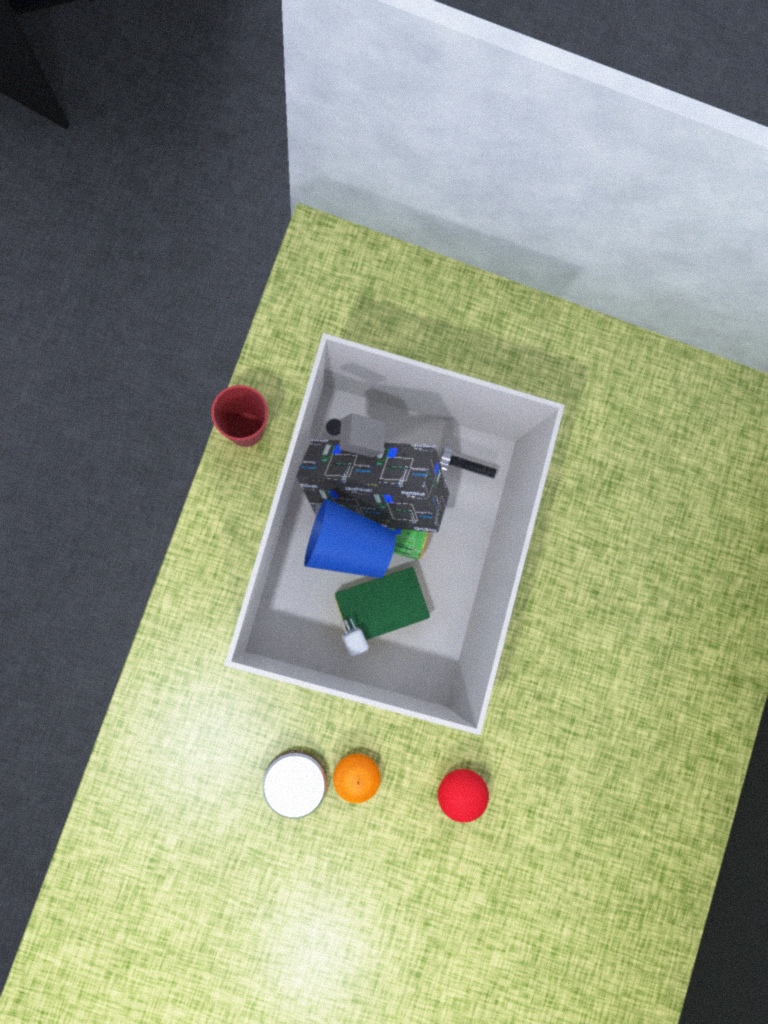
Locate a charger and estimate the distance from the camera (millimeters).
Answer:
(354, 639), 1117 millimeters

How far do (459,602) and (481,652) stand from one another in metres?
0.150

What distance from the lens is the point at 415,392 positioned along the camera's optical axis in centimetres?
113.2

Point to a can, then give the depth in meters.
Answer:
(294, 784), 1.134 meters

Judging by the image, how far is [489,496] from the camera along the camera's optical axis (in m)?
1.231

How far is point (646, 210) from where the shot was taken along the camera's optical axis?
0.983 meters

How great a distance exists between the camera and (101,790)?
1145mm

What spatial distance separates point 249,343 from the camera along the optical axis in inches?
48.33

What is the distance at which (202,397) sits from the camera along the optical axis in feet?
6.716

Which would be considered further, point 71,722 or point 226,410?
point 71,722

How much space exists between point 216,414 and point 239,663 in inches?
13.33

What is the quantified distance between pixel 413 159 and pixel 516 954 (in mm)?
1047

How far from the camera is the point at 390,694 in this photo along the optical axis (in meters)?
1.132

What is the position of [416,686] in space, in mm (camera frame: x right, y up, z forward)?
(45, -242, 1193)

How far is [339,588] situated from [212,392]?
1000mm

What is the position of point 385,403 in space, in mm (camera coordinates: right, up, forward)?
(2, 155, 1231)

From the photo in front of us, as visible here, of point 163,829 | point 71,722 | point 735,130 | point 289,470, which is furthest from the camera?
point 71,722

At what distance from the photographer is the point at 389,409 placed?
123.2cm

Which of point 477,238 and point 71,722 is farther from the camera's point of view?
point 71,722
